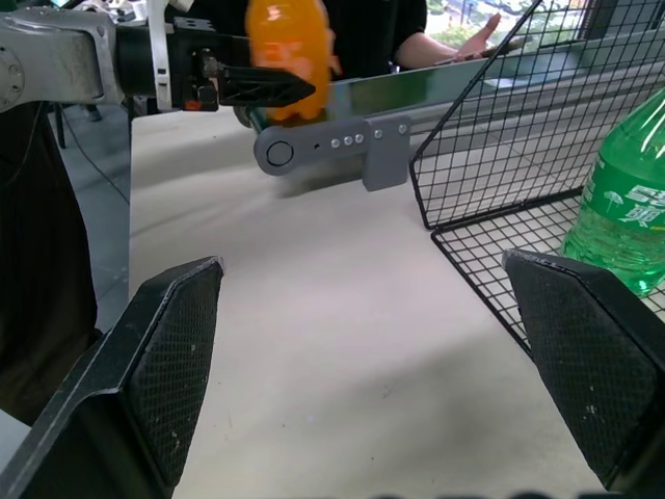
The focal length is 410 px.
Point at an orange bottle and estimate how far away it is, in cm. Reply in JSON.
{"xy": [289, 35], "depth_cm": 30.2}
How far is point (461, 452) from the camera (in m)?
0.20
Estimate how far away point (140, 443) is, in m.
0.06
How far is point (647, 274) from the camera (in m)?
0.25
